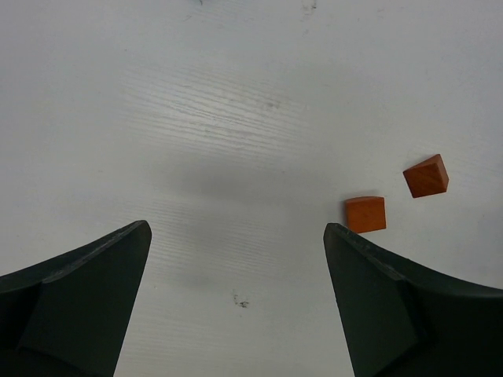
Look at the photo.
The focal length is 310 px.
Turned upside down by a half turn, would the image show the darker reddish-brown block at x=426, y=175 in its right half?
Answer: no
Suppose the orange-red block at x=365, y=214 moved straight down the image without any sideways drift. Would it end up in the right half of the frame?
Answer: yes
